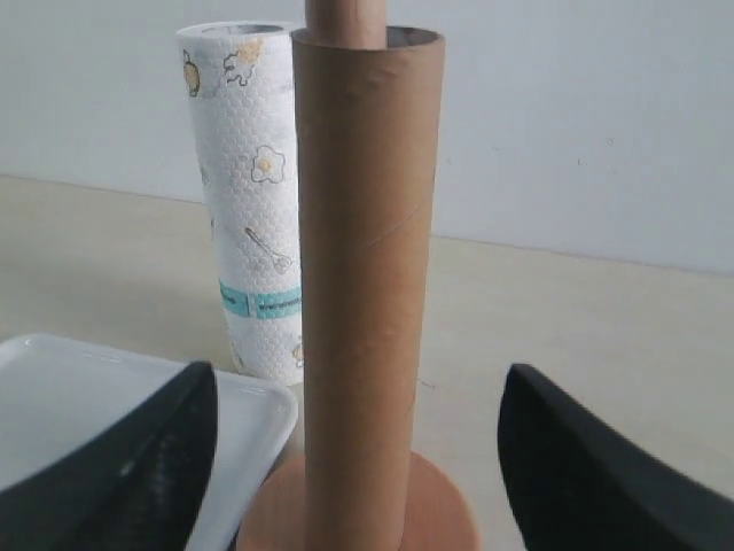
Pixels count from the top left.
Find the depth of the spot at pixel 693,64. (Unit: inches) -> The spot at pixel 693,64 sits about 18.8 in away.
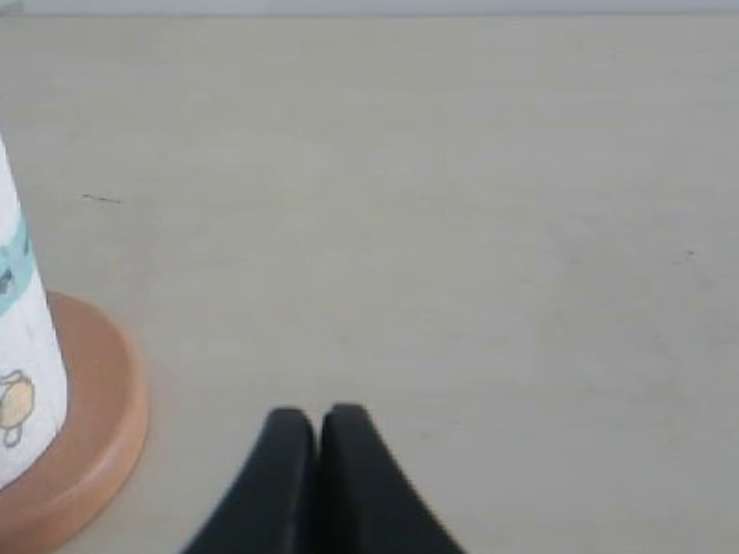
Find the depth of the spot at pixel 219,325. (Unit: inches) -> The spot at pixel 219,325 sits about 15.4 in away.
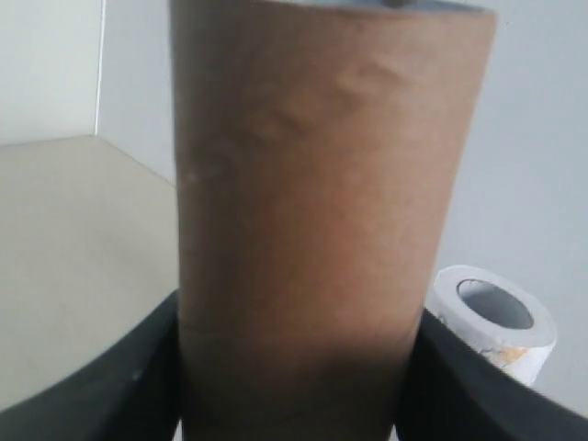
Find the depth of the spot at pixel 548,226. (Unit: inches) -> The spot at pixel 548,226 sits about 18.8 in away.
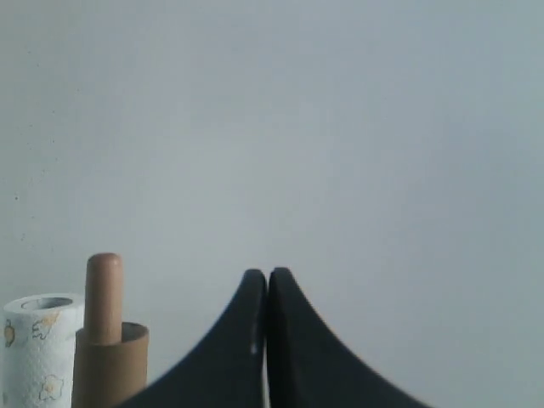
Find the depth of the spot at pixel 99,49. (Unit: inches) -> The spot at pixel 99,49 sits about 26.6 in away.
